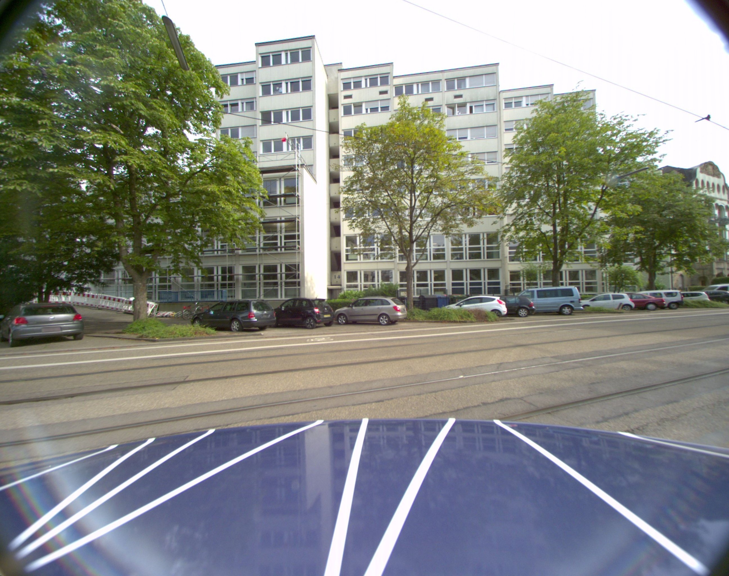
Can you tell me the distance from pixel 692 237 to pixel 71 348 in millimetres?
39365

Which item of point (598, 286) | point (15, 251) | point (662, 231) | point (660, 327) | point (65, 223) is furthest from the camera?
point (598, 286)

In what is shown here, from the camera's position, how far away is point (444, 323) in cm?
1409

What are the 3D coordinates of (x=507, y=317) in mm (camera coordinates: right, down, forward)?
(8330, 1566, 15038)

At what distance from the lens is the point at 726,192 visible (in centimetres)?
3937

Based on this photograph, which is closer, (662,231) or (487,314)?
(487,314)

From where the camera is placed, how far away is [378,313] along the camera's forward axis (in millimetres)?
13895

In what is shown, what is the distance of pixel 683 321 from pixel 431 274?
17877 millimetres

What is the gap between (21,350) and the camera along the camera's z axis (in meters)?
8.88

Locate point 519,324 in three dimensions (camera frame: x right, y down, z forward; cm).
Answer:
(1009, 223, 1685)

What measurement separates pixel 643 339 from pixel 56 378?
1835 cm

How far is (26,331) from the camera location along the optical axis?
855 cm

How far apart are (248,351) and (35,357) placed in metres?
6.35

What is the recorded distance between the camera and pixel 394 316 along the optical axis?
1295 centimetres

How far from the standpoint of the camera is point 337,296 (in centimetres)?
2763

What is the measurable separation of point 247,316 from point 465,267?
22.4 m

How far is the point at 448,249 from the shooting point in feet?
88.9

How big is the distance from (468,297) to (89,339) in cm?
2753

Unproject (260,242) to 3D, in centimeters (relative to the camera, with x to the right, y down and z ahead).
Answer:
(-980, -447, 2366)

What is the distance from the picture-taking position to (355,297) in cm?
2378

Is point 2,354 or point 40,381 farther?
point 2,354

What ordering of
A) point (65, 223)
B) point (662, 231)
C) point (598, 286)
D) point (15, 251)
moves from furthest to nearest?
point (598, 286)
point (662, 231)
point (15, 251)
point (65, 223)
